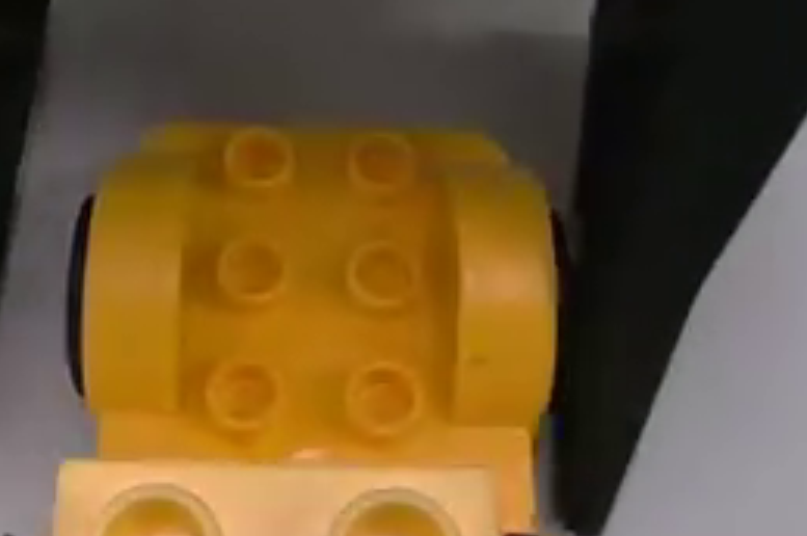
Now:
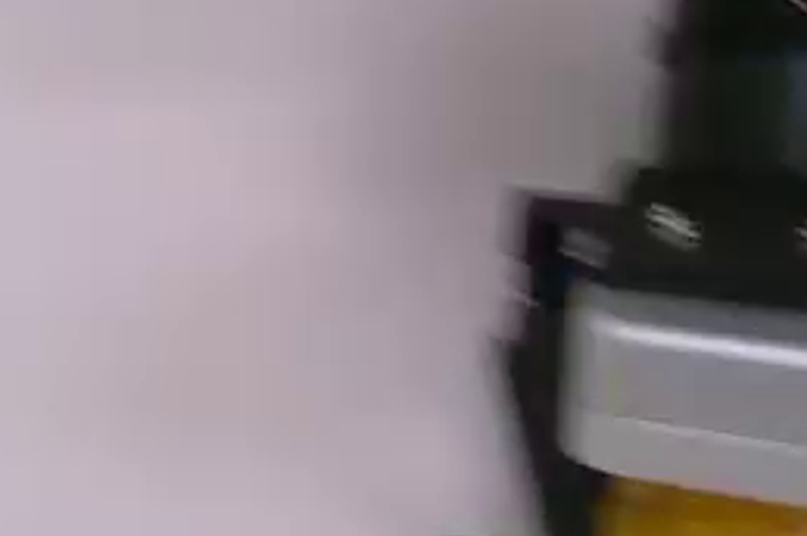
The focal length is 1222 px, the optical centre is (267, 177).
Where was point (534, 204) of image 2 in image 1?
moved
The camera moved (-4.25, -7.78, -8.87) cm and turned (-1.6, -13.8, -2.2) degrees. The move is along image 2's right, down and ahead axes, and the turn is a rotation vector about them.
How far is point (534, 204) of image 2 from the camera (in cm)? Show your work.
Match in image 1: it moved, so can't triangulate
Estimated depth ≈ 23.1 cm
